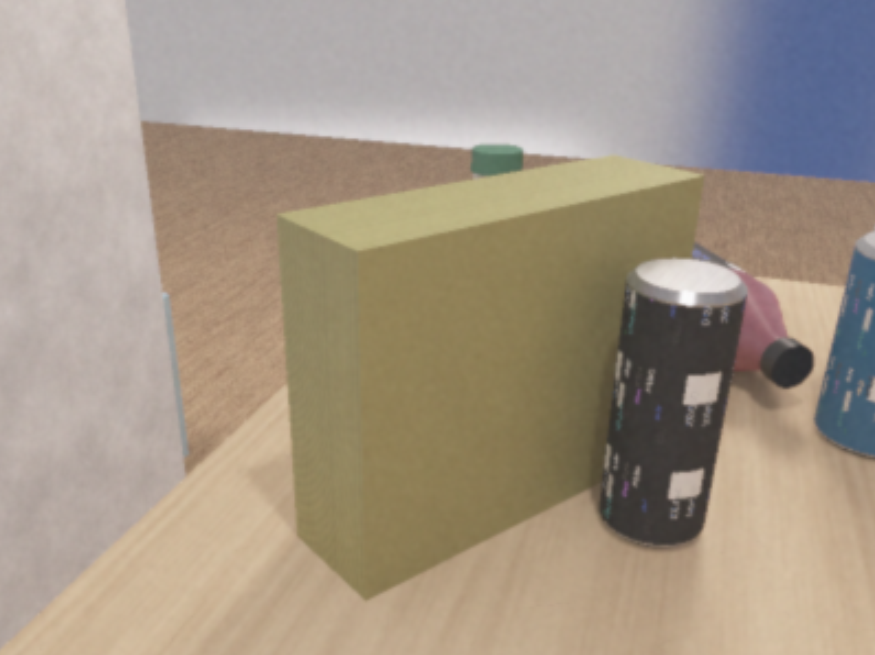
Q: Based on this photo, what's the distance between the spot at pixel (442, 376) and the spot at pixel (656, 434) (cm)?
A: 10.5 cm
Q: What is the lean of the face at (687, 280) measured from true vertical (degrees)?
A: 89°
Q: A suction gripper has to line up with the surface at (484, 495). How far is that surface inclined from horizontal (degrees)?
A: 90°
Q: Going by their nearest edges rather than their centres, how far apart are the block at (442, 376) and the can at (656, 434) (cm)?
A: 1.3 cm
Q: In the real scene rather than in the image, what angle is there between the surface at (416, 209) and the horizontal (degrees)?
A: 0°
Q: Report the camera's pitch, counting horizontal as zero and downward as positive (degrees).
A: 23°
